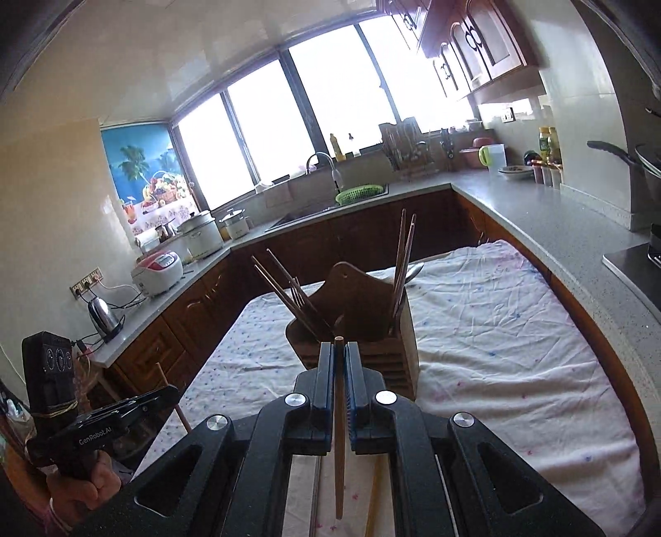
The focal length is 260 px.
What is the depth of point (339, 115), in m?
1.68
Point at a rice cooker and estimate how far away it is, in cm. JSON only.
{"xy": [159, 271], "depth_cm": 110.6}
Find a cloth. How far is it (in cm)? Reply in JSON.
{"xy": [503, 355], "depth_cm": 30.1}
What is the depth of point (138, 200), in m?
1.50
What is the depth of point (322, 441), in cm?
6.5
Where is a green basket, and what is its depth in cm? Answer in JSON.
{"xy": [361, 193], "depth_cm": 138.4}
